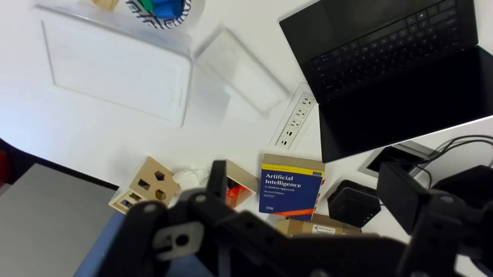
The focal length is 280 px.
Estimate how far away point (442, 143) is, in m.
0.735
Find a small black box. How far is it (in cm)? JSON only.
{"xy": [354, 203], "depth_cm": 85.4}
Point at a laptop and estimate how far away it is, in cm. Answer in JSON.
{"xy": [389, 82], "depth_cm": 63.1}
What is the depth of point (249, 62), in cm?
67.3
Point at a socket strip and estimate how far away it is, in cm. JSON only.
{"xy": [292, 119], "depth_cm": 75.9}
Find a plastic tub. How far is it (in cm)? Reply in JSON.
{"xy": [115, 69], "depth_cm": 61.6}
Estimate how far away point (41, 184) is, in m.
2.121
